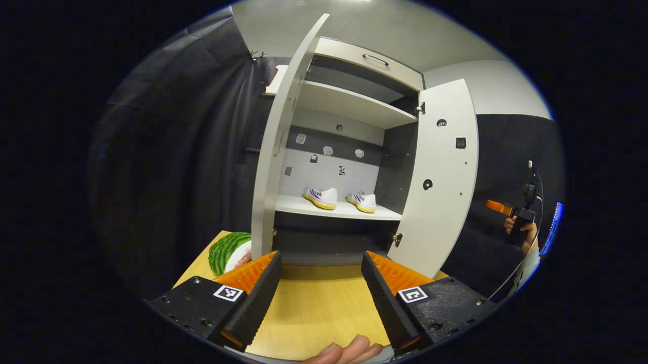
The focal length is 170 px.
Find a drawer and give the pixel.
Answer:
(369, 60)

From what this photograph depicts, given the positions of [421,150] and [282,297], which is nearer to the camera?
[282,297]

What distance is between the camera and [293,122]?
25.98 inches

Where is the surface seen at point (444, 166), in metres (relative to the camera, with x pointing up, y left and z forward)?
(0.061, -0.366, 0.386)

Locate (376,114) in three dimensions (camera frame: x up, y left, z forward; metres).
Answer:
(0.331, -0.223, 0.590)

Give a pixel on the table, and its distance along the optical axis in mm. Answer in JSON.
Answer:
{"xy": [314, 303], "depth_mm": 364}

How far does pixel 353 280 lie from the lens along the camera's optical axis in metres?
0.513

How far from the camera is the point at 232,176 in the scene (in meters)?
0.879

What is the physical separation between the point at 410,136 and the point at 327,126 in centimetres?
36.8

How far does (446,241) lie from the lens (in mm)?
317

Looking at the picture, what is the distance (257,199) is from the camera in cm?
17.8

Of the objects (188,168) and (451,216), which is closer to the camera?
(451,216)

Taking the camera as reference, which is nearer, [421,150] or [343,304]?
[343,304]

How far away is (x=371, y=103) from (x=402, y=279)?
1.970ft

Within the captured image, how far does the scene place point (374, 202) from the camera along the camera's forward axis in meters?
0.540

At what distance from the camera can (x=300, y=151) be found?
0.691 metres

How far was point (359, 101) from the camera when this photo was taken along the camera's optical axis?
1.684 feet

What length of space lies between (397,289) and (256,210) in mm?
171

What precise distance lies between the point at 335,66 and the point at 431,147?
496 millimetres
